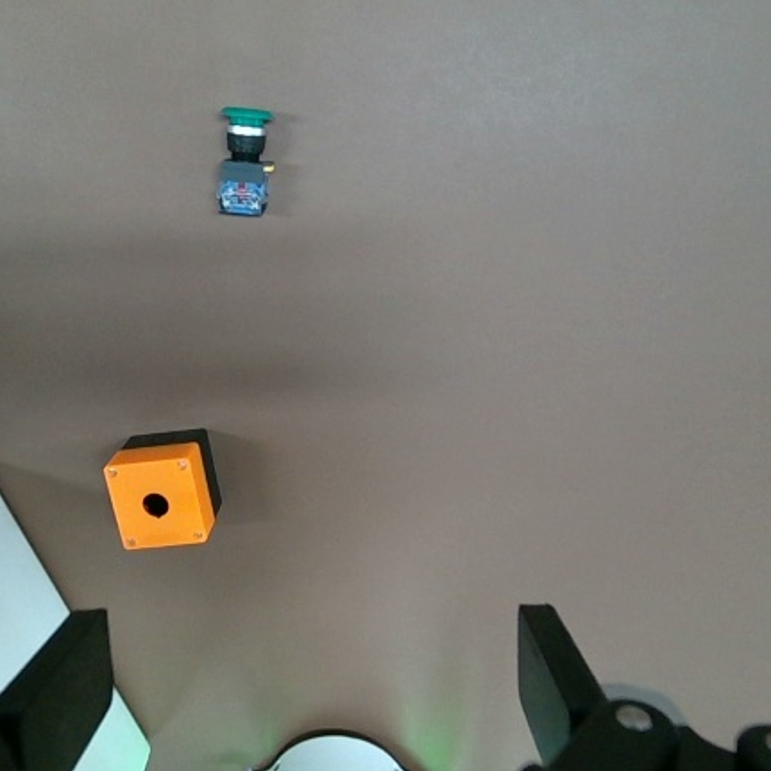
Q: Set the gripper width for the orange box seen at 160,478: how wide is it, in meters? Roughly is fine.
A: 0.09 m.
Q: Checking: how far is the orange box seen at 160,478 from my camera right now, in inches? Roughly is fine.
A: 22 in.
